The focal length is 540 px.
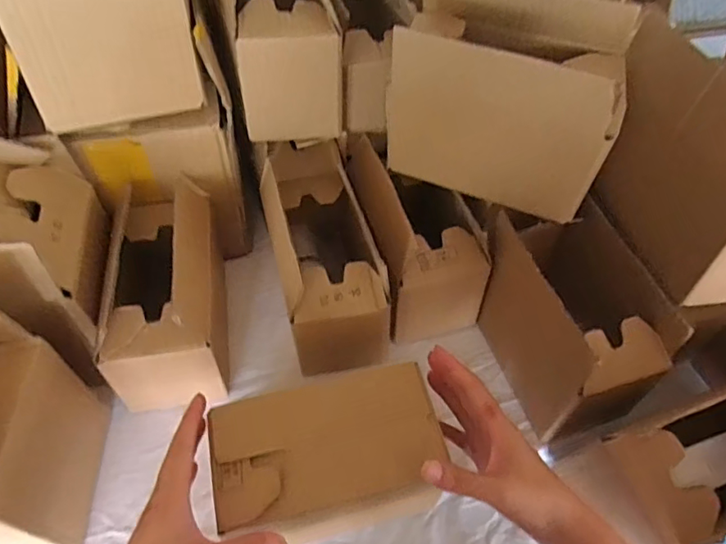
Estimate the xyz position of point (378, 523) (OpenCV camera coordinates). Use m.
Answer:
(0.015, 0.229, 0.493)

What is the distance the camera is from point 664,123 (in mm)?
416

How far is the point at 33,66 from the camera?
1.376ft

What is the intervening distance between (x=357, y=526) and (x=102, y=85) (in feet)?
1.45

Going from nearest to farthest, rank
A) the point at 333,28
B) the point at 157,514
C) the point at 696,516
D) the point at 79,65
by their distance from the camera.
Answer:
the point at 157,514 < the point at 696,516 < the point at 79,65 < the point at 333,28

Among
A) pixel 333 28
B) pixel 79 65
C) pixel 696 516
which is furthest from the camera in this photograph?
pixel 333 28

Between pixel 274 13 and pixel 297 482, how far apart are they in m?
0.39

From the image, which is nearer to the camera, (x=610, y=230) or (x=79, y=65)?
(x=79, y=65)

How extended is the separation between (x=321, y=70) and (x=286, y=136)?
0.08 meters

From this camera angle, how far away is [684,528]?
15.32 inches

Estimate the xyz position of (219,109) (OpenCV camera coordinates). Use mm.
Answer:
(-136, -153, 511)

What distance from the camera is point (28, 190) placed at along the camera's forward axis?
45.5 cm

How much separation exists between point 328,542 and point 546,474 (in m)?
0.21

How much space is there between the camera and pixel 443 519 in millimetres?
495

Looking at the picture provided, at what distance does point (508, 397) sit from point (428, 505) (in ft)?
0.46

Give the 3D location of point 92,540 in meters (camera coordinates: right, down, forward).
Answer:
(-0.236, 0.234, 0.473)

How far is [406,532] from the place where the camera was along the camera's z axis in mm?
490

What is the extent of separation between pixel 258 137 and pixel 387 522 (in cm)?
38.7

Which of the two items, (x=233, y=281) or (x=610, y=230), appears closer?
(x=610, y=230)

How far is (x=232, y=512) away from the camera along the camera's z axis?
383 millimetres

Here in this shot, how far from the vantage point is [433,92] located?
437 mm

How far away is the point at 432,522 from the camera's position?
1.620 ft
